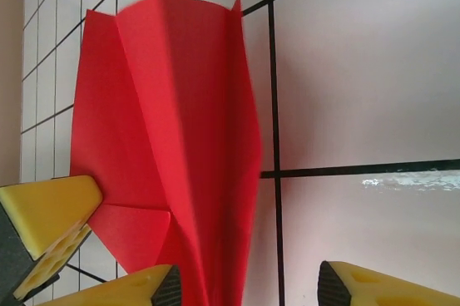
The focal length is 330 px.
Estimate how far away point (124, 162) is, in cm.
16.0
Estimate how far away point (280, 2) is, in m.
0.18
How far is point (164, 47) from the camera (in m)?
0.14
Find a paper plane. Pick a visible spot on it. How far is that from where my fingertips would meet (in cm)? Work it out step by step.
Where the fingertips would meet: at (249, 280), depth ~ 9.3 cm
Paper plane: at (168, 122), depth ~ 14.6 cm
Ahead = object depth - fingertip depth = 14.6 - 9.3 = 5.3 cm
Right of the fingertips ~ -3.5 cm
Down from the fingertips ~ -5.1 cm
Total distance = sqrt(ahead**2 + right**2 + down**2) = sqrt(5.3**2 + (-3.5)**2 + (-5.1)**2) = 8.1 cm
